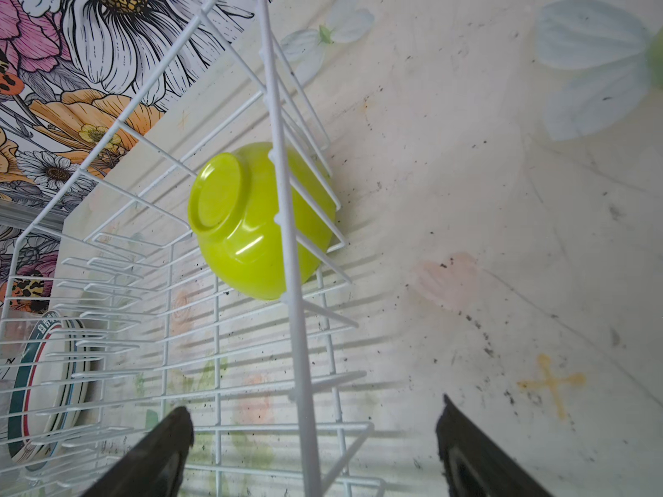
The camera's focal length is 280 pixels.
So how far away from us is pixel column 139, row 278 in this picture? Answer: The estimated depth of pixel column 139, row 278 from the camera is 37.5 centimeters.
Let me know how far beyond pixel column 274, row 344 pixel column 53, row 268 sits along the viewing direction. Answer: Along the viewing axis, pixel column 53, row 268 lies beyond pixel column 274, row 344 by 43.2 centimeters.
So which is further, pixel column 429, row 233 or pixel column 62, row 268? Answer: Of pixel column 429, row 233 and pixel column 62, row 268, the one sitting further away is pixel column 62, row 268.
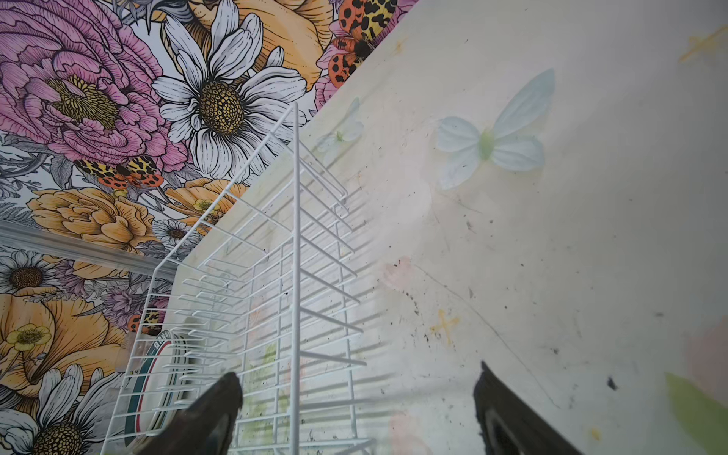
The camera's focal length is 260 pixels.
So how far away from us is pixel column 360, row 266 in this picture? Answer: The estimated depth of pixel column 360, row 266 from the camera is 29.1 centimeters.
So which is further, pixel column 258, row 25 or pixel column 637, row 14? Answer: Of pixel column 258, row 25 and pixel column 637, row 14, the one sitting further away is pixel column 258, row 25.
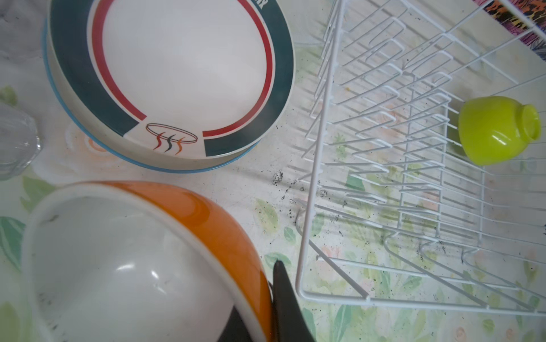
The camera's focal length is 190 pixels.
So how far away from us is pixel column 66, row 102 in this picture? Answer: The estimated depth of pixel column 66, row 102 from the camera is 14.8 centimeters.
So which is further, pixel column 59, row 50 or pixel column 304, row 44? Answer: Of pixel column 59, row 50 and pixel column 304, row 44, the one sitting further away is pixel column 304, row 44.
